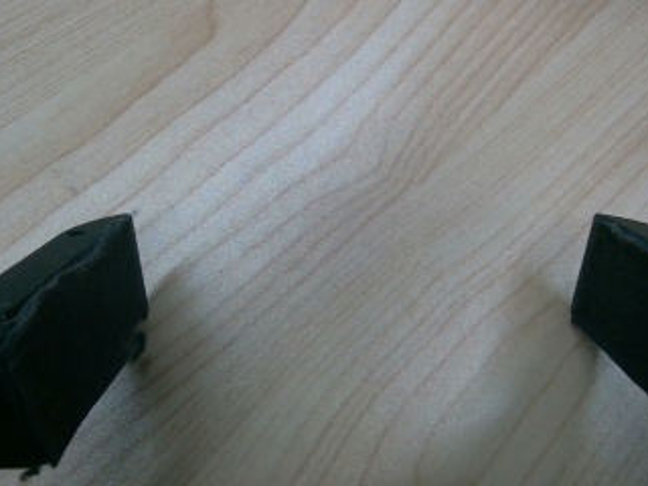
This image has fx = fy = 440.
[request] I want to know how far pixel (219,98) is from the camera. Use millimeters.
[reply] That's 117 mm.
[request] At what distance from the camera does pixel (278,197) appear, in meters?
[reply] It's roughly 0.11 m from the lens.
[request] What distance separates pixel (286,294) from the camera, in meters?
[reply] About 0.10 m from the camera.
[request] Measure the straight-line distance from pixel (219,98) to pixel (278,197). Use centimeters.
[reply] I get 3 cm.
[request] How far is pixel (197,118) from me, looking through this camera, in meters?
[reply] Roughly 0.11 m.
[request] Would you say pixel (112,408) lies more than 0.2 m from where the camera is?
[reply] No.
